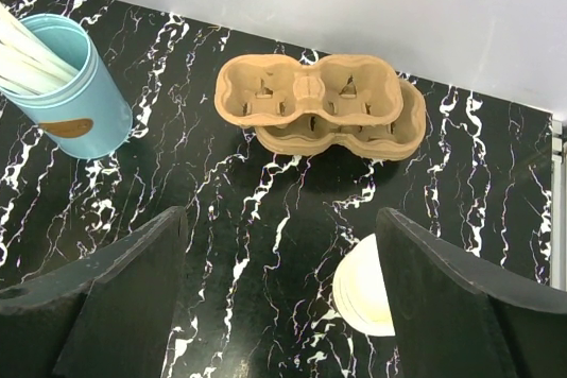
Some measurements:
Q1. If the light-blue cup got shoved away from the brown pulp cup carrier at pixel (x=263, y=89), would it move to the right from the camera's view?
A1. No.

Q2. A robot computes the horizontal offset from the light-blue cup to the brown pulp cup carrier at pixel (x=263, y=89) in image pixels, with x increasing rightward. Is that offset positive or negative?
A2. Positive.

